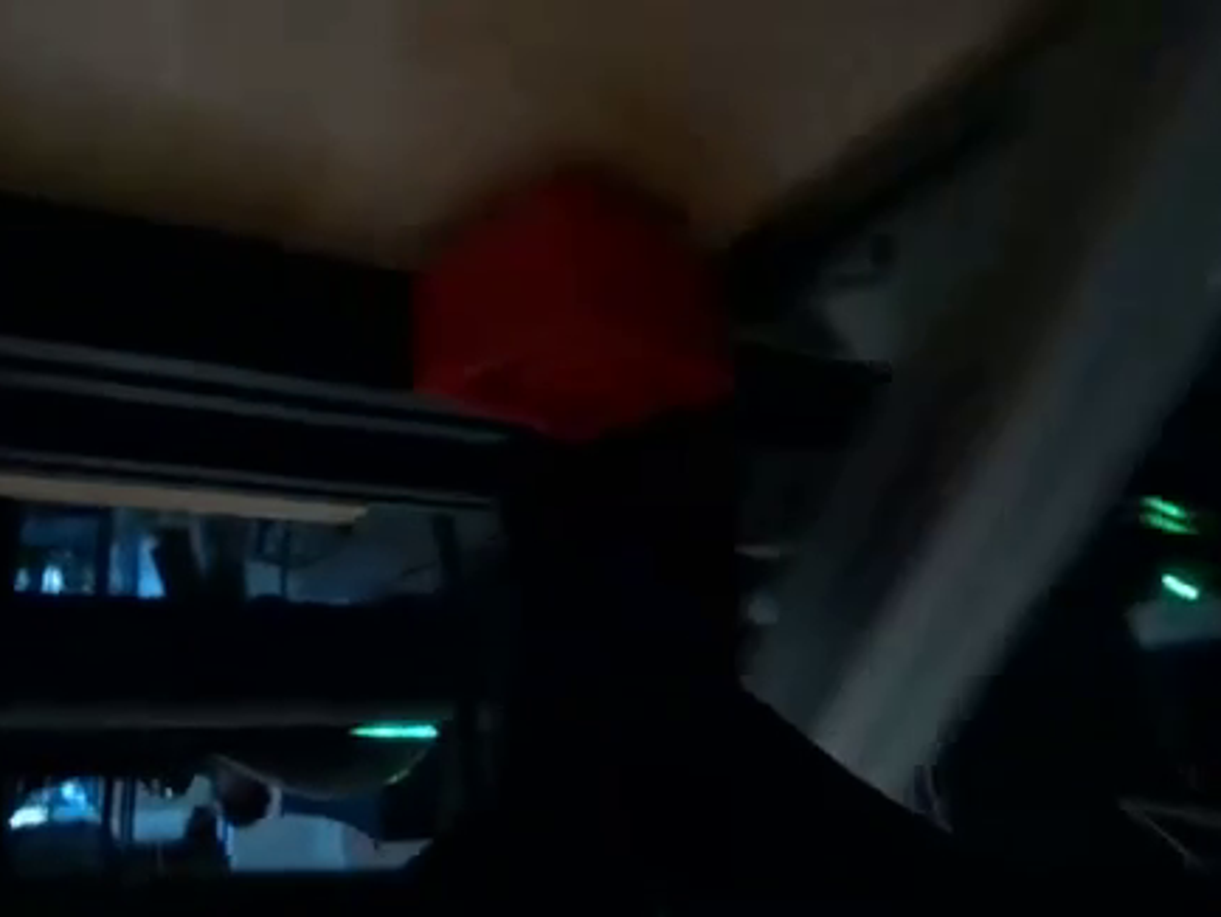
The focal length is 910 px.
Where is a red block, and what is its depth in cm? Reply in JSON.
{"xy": [569, 322], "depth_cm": 11.6}
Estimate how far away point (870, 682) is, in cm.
10.3
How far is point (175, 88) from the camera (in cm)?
10.2
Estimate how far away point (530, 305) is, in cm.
12.0
